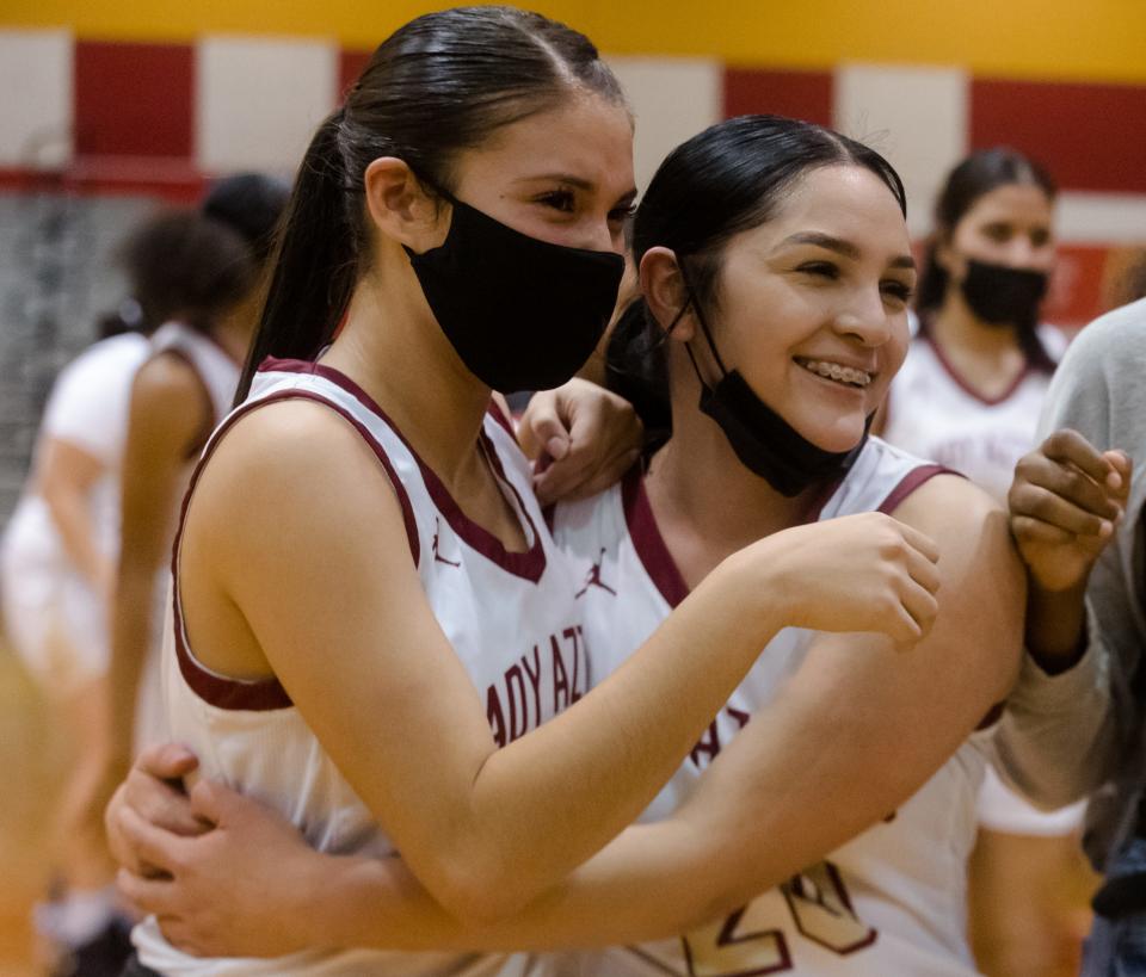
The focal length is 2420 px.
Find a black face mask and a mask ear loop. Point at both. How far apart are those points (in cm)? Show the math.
Black face mask: at (516, 300), depth ≈ 141.1 cm
Mask ear loop: at (703, 329), depth ≈ 153.0 cm
Difference across the image ≈ 11.6 cm
Depth difference = 153.0 - 141.1 = 11.9 cm
Distance = sqrt(difference across the image^2 + depth difference^2) = sqrt(11.6^2 + 11.9^2) = 16.6 cm
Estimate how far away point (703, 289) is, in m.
1.526
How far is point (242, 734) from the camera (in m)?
1.376
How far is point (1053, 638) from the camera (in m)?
1.472
